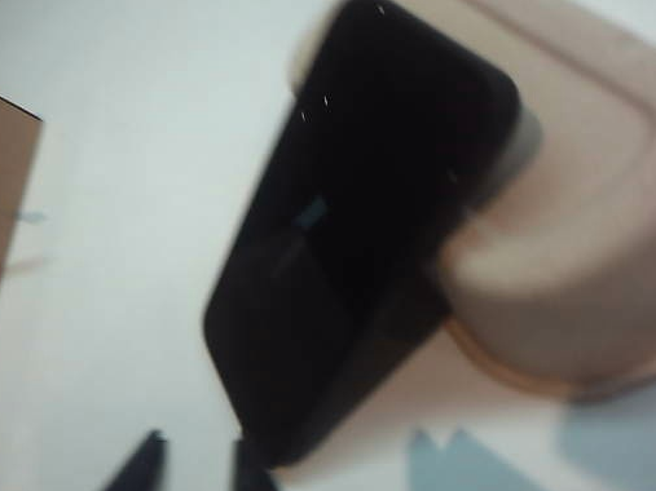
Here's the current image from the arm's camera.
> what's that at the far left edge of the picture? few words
a brown, straight-edged thing, partly cut off
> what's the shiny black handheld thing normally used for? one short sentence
It's used for calls, messages and running apps.
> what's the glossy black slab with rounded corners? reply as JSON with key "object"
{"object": "phone"}
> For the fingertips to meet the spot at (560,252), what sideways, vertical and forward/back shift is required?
right by 82 millimeters, up by 0 millimeters and forward by 59 millimeters
